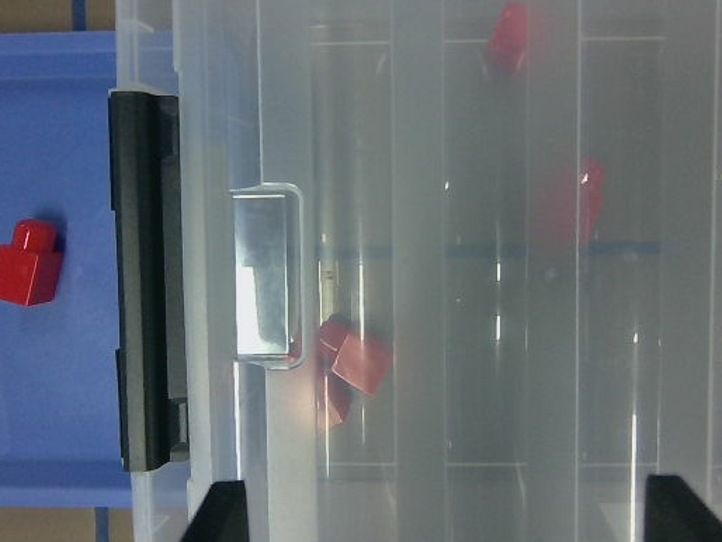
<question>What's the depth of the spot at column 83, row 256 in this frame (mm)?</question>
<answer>Roughly 479 millimetres.</answer>
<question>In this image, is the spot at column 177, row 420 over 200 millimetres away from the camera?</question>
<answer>Yep.</answer>
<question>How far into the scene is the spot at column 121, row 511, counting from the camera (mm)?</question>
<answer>495 millimetres or so.</answer>
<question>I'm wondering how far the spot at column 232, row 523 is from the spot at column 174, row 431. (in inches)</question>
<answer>Around 7.5 inches, point to point.</answer>
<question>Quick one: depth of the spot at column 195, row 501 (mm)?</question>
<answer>It's about 306 millimetres away.</answer>
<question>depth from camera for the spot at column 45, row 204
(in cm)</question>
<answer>Around 47.8 centimetres.</answer>
